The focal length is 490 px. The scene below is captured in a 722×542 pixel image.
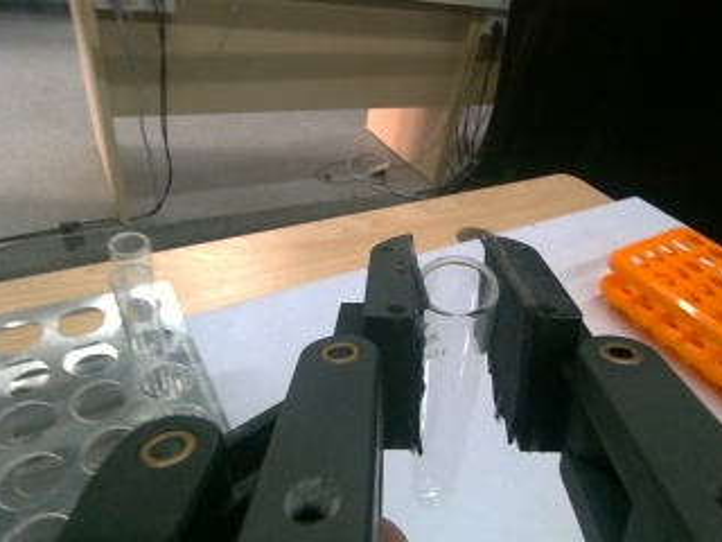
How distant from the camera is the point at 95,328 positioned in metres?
0.219

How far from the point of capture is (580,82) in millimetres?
1311

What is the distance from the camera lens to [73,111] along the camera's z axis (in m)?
2.138

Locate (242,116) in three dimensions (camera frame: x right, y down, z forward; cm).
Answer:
(-54.7, -72.1, 232.0)

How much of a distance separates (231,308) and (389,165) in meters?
1.832

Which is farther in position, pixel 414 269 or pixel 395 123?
pixel 395 123

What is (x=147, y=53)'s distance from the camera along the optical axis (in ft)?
4.225

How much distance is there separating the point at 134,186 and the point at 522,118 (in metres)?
1.248

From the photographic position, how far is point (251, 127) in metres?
2.227

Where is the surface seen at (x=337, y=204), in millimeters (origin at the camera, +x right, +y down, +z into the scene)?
(-82, -242, 1791)

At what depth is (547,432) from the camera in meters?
0.081

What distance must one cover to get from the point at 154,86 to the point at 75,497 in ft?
4.550

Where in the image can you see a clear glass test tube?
(445, 373)

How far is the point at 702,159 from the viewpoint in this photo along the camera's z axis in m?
1.066

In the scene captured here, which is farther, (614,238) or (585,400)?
(614,238)

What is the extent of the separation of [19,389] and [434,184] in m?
1.915

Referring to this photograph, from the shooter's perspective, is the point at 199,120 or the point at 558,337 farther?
the point at 199,120

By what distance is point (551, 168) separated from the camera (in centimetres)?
146.8
